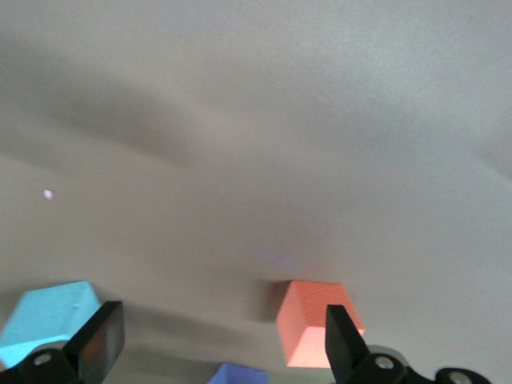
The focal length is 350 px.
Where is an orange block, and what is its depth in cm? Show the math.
Pixel: (302, 315)
Edges: (320, 283), (320, 367)
Apparent size = 367 - 283 = 84 px
Actual size ~ 8.2 cm
Distance = focal length * actual size / apparent size = 350 * 8.2 / 84 = 34.2 cm
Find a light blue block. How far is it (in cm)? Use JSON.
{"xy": [47, 315], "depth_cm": 29.5}
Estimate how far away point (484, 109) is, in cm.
29.1
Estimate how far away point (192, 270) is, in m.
0.34
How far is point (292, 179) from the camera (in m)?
0.30
